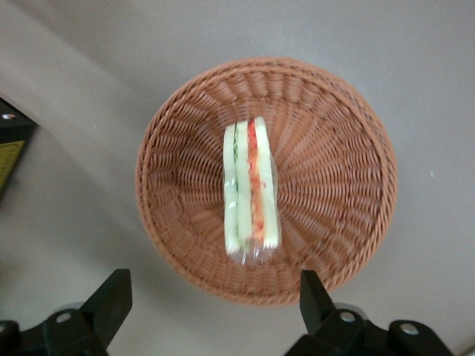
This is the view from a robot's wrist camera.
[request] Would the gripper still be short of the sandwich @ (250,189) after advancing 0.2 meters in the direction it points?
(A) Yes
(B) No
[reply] (B) No
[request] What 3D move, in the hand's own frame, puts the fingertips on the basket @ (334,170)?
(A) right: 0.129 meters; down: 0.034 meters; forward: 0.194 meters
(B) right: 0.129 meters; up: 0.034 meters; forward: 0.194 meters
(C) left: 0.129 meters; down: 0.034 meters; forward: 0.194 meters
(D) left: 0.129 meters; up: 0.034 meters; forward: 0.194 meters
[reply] (B) right: 0.129 meters; up: 0.034 meters; forward: 0.194 meters
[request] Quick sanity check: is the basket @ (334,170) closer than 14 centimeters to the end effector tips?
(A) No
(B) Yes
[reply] (A) No
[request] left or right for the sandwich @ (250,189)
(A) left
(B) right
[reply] (B) right
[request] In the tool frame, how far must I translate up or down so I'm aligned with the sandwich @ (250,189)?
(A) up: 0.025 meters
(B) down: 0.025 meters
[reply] (A) up: 0.025 meters
